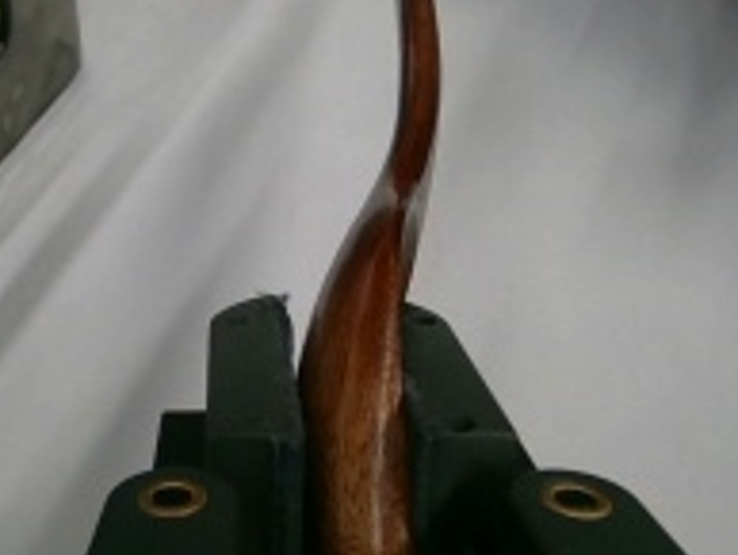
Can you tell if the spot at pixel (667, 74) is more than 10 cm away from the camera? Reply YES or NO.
YES

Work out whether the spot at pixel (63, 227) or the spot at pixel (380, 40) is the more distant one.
spot at pixel (380, 40)

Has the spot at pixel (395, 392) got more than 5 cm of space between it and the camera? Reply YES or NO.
YES

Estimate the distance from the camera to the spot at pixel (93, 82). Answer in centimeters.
22.4

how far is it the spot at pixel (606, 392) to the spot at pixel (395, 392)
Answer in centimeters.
13.1

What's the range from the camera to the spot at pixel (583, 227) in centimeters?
23.1

